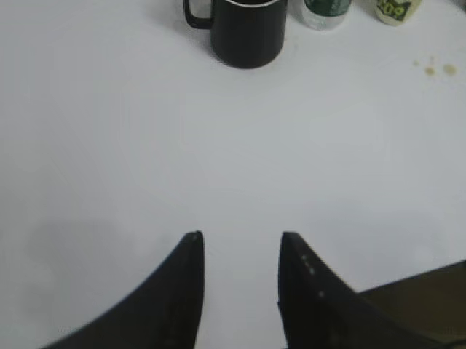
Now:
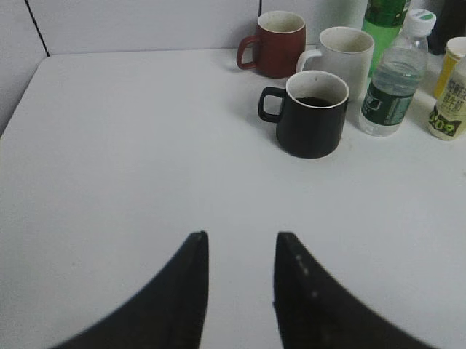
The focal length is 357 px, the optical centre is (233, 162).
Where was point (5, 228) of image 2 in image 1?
out of view
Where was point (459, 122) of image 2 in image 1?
[409, 4]
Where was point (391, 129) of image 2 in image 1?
[338, 20]
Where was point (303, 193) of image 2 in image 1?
[250, 111]
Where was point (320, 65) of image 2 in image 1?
out of view
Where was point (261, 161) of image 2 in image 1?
[197, 79]
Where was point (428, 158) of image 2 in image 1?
[378, 49]
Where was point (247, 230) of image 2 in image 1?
[193, 165]
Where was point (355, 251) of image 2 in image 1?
[310, 167]
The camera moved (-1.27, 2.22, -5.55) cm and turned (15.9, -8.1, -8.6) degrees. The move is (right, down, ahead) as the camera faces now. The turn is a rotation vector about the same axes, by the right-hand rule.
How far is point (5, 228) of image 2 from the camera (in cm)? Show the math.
Same point in image 1: out of view, so can't triangulate
Estimated depth ≈ 40.7 cm
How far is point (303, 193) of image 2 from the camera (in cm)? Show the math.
Same point in image 1: (250, 111)
Lens distortion: small
Without the rotation = (250, 111) rotated by (-15.9, 8.1, 8.6) degrees = (301, 218)
Disparity in y = 218 - 193 = 25 px
Pixels from centre = 218 - 162 = 56 px
Depth = (focal length * move down - pixels from centre * move ahead) / disparity = (357 * 2.22 - 56 * (-5.55)) / 25 = (792.54 - (-310.8)) / 25 = 1103.34 / 25 = 44.1 cm
